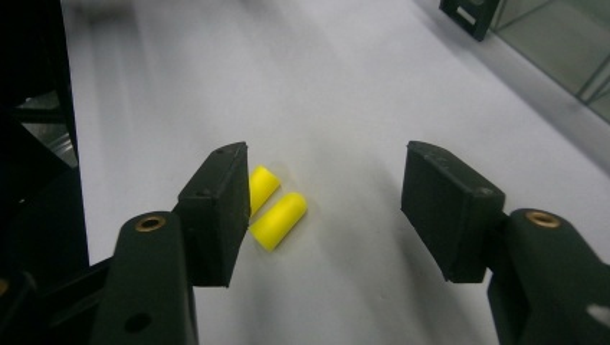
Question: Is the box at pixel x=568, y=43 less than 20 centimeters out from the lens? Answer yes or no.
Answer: yes

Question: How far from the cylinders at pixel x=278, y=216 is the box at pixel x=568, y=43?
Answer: about 13.4 centimeters

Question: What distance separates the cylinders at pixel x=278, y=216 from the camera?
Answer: about 12.1 centimeters

